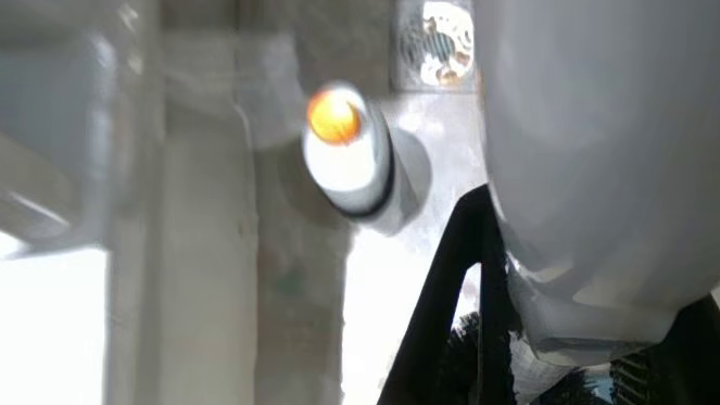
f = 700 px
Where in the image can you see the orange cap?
(x=333, y=115)
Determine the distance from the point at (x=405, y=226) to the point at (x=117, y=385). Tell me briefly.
My estimate is 0.43 meters.
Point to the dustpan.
I can't tell, because I don't see any dustpan.
